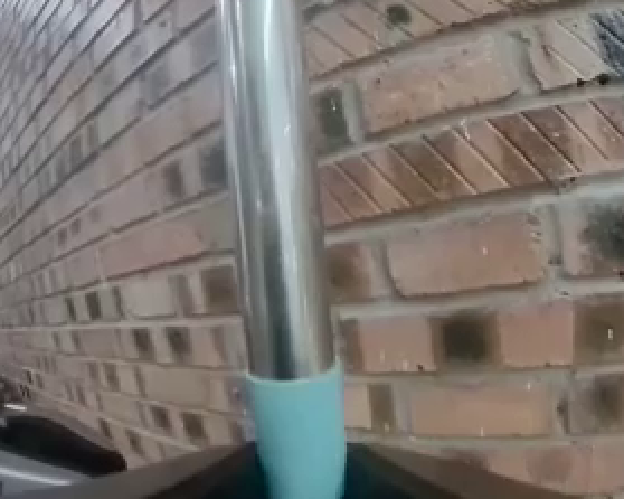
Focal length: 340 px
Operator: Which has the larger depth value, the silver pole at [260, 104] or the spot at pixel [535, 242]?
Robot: the spot at pixel [535, 242]
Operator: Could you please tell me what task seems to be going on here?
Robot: Handling a long pole
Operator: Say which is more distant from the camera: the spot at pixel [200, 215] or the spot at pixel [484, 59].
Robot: the spot at pixel [200, 215]
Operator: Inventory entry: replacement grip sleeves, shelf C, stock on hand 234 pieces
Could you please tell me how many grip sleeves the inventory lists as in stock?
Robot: 234 pieces
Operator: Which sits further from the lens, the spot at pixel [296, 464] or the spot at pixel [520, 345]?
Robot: the spot at pixel [520, 345]
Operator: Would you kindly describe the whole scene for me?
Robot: A shiny silver pole with a light blue sleeve at its lower end stands upright in the middle of the view. Behind it is a wall of reddish-brown bricks, some with dark patches and some with diagonal grooves. Part of a dark object can be seen at the lower left.
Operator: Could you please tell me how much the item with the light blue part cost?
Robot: Sorry, I can't tell its price from the photo.
